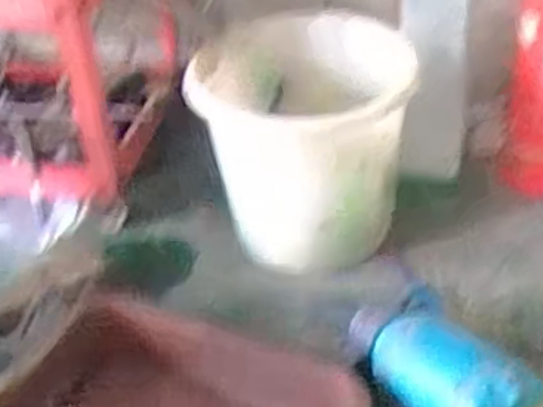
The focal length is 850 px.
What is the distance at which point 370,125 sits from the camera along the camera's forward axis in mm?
1111

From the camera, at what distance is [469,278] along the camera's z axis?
1.285 meters

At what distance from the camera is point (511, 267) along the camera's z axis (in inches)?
51.26

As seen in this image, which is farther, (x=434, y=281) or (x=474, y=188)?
(x=474, y=188)

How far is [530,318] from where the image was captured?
1.246 m

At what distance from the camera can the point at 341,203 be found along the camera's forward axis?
4.039 ft

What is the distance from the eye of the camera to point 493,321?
1.257m

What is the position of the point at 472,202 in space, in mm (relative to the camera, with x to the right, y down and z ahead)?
(338, -3, 1417)

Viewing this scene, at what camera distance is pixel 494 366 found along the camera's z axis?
98.6 centimetres

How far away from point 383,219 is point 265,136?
210 millimetres

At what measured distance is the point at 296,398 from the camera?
114.8 cm

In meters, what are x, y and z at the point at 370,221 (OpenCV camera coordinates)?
(0.145, 0.026, 1.240)

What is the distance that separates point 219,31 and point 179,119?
6.80 inches

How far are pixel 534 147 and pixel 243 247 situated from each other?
55.1cm

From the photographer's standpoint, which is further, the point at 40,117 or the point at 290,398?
the point at 40,117

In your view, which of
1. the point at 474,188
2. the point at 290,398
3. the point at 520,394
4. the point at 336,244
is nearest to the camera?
the point at 520,394

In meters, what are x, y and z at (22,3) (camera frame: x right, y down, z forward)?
(-0.337, -0.271, 1.177)

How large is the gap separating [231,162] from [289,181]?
9.2cm

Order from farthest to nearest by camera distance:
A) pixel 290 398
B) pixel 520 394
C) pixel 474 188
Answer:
pixel 474 188, pixel 290 398, pixel 520 394

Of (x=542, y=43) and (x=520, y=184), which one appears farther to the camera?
(x=520, y=184)

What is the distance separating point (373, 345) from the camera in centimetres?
111.0

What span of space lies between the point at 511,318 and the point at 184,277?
0.513 m

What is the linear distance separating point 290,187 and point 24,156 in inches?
17.92
